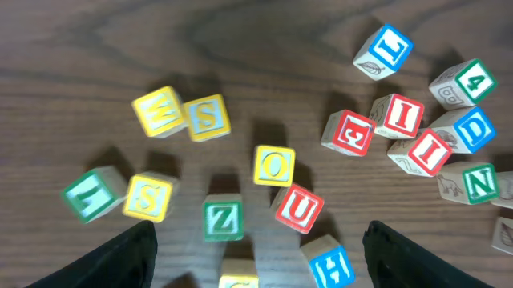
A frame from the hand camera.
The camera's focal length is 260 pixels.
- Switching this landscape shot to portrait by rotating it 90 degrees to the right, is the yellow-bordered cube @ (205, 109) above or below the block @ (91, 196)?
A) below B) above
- A
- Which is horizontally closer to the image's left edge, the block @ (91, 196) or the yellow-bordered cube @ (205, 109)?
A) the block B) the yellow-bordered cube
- A
